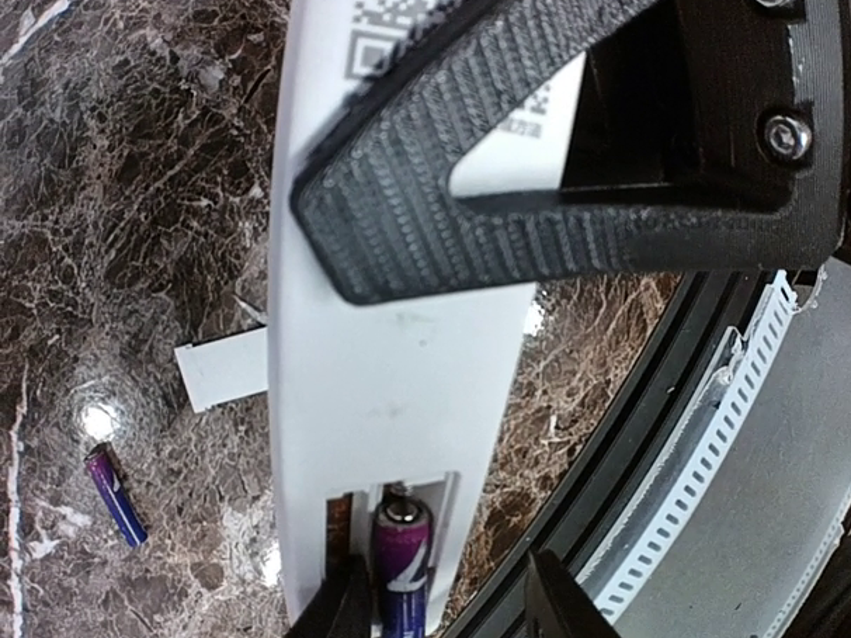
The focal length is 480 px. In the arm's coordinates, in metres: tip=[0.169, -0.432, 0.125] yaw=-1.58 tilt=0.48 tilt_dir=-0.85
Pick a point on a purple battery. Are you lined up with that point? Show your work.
Purple battery: pixel (400, 534)
Going straight down, the gripper lands at: (449, 573)
Gap right in the picture ≈ -0.013 m
Gap up in the picture ≈ 0.018 m
Picture right, in the arm's axes = (cos(yaw), sin(yaw)) = (cos(-1.58), sin(-1.58)) = (-0.009, -1.000)
Picture up, in the arm's axes = (-sin(yaw), cos(yaw)) = (1.000, -0.009)
Move = gap right × picture right + gap up × picture up = -0.013 × (-0.009, -1.000) + 0.018 × (1.000, -0.009) = (0.018, 0.013) m
New position = tip + move = (0.169, -0.432) + (0.018, 0.013) = (0.187, -0.419) m
Length of the move = √(0.018² + 0.013²) = 0.022 m
Lined up (within 0.02 m)? 0.022 ≥ 0.02, so no
